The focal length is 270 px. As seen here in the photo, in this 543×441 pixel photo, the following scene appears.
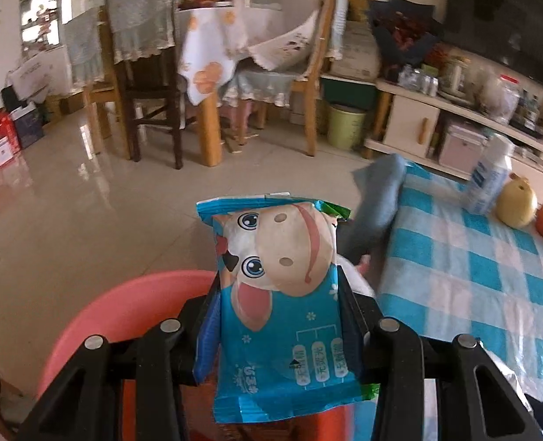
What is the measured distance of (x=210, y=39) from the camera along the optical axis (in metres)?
0.90

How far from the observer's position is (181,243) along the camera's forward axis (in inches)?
35.79

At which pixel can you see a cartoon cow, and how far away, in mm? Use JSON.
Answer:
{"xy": [286, 288], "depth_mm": 101}

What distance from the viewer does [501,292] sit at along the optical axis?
0.23 m

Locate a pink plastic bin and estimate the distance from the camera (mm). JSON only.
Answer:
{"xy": [118, 314], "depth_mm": 182}

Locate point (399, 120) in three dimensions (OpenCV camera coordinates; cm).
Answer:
(64.6, -49.9, 117.9)

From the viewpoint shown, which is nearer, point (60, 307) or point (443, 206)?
point (443, 206)

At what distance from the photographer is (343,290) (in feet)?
0.33

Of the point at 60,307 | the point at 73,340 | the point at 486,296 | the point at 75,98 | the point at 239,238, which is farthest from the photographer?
the point at 75,98

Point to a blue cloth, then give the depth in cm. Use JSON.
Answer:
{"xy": [380, 192], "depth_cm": 36.0}

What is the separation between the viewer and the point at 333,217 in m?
0.12

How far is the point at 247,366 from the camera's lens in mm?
90

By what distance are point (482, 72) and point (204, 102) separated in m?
1.41

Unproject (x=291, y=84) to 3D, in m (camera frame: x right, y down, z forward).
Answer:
(0.093, -0.641, 1.151)

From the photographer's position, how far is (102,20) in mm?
798

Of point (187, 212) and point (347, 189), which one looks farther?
point (347, 189)

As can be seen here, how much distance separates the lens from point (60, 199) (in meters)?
1.10

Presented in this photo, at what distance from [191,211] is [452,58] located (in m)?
1.52

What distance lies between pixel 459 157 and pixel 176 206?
1360mm

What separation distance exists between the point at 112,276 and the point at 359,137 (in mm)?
1374
